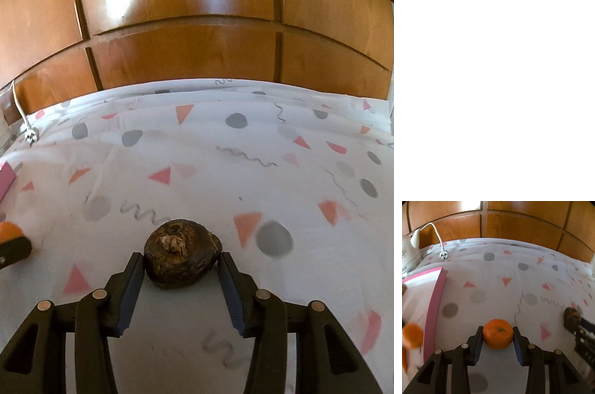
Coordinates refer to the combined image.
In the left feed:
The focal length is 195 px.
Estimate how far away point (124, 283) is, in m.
0.083
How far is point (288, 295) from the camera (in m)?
0.102
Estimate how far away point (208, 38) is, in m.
0.265
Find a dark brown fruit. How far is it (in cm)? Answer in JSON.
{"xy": [182, 258], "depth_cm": 10.2}
